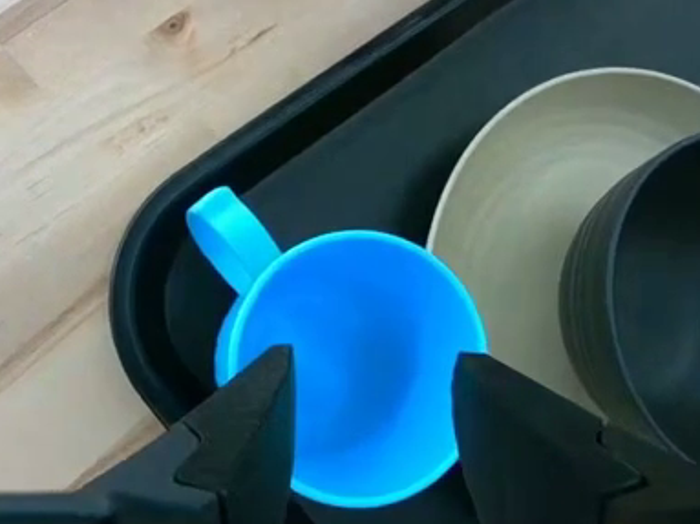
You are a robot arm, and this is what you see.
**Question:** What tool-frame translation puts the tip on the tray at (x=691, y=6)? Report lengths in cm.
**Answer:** Right: 22.8 centimeters; up: 8.7 centimeters; forward: 31.8 centimeters

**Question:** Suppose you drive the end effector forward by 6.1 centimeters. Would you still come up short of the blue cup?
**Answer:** Yes

